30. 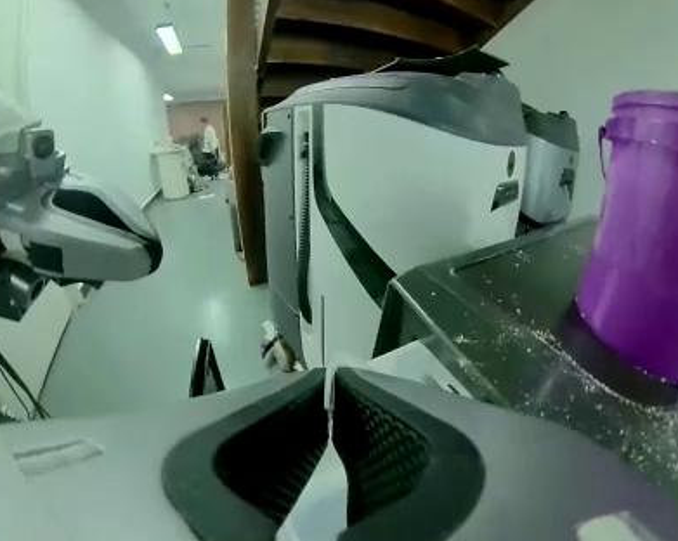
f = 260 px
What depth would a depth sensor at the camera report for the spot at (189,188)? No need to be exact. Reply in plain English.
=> From where the picture was taken, the spot at (189,188) is about 4.0 m away.
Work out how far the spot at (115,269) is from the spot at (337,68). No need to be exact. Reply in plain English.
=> distance from the spot at (115,269) to the spot at (337,68) is roughly 1.6 m
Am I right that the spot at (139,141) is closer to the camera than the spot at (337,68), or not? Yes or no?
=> no
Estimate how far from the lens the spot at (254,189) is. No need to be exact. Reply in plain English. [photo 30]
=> The spot at (254,189) has a depth from the camera of 1.4 m.
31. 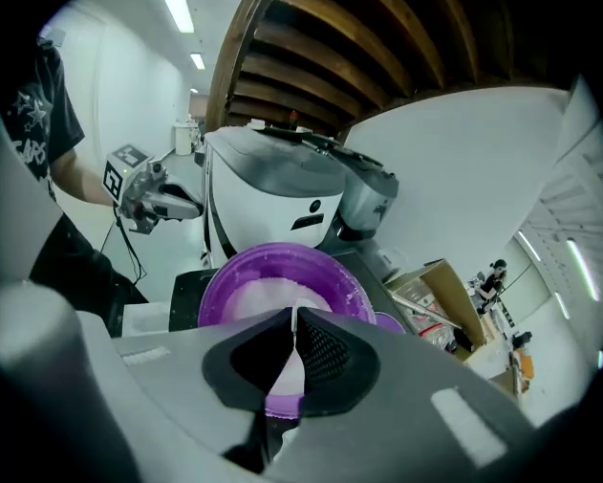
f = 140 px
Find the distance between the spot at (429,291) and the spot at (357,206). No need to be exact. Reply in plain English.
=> The 3D distance between the spot at (429,291) and the spot at (357,206) comes to 0.6 m.
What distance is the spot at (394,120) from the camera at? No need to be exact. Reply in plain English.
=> In camera coordinates, the spot at (394,120) has a depth of 0.9 m.
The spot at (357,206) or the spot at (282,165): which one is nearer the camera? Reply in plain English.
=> Of the spot at (357,206) and the spot at (282,165), the shallower in depth is the spot at (282,165).
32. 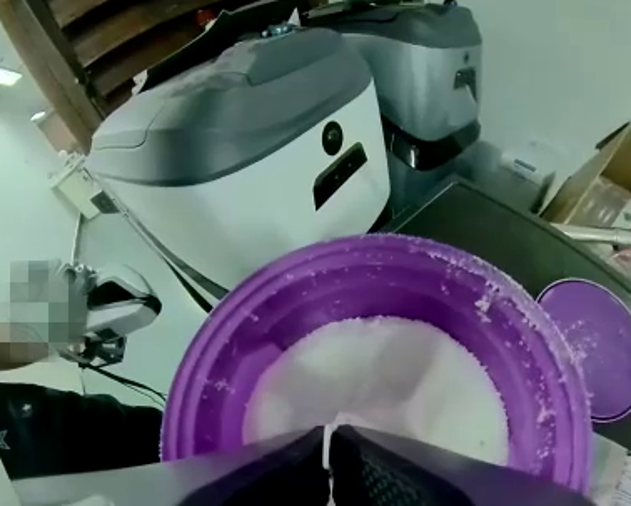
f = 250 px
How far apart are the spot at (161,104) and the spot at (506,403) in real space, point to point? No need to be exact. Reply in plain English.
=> Measured in 3D, the distance from the spot at (161,104) to the spot at (506,403) is 0.5 m.
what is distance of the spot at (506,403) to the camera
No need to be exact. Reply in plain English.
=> The spot at (506,403) appears at a camera distance of 0.1 m.
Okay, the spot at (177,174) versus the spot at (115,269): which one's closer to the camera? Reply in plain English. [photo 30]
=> Checking the spot at (177,174) against the spot at (115,269), the one with less depth is the spot at (115,269).
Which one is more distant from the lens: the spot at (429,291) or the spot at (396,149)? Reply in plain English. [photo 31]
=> Of the pair the spot at (429,291) and the spot at (396,149), the one farther out is the spot at (396,149).
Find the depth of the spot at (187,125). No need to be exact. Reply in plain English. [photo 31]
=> The spot at (187,125) lies at roughly 2.5 m from the camera.
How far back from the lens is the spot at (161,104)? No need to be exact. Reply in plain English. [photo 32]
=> The distance from the camera to the spot at (161,104) is 0.3 m.
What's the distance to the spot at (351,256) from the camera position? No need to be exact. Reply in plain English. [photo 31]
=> The camera sees the spot at (351,256) at a depth of 0.5 m.
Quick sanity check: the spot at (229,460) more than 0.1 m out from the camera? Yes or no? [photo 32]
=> no
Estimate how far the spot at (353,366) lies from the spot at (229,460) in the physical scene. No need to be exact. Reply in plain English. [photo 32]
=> The vector from the spot at (229,460) to the spot at (353,366) has a length of 0.1 m.
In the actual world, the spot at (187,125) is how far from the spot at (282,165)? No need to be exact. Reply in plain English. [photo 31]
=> Measured point to point, the spot at (187,125) and the spot at (282,165) are 4.5 m apart.
